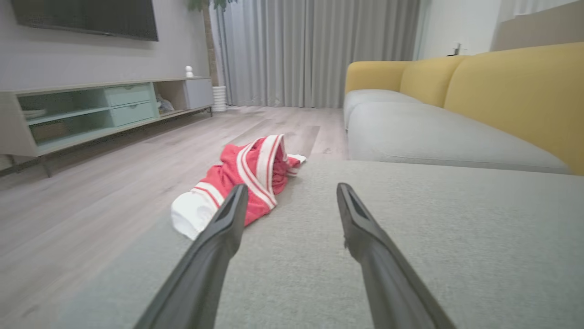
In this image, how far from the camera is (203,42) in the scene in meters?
3.157

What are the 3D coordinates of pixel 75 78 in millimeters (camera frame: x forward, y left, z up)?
(1657, 1706, 754)

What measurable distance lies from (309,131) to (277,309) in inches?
84.37

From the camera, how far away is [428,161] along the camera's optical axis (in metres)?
0.614

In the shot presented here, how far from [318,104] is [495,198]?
11.909ft

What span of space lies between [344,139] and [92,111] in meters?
1.965

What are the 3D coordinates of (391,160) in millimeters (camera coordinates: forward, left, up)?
(645, -288, 42)

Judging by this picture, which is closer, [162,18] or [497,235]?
[497,235]

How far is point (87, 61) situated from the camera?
172.6cm

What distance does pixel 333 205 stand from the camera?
0.315m

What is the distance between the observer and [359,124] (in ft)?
3.640

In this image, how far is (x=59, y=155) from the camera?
163.1cm

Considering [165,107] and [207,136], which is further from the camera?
[165,107]

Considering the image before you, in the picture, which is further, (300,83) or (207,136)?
(300,83)

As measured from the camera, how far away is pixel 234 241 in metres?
0.083

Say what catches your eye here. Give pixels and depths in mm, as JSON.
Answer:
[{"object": "light grey wall", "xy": [69, 59], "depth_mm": 1590}]

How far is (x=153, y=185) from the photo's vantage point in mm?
1222

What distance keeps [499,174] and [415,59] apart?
3367 mm
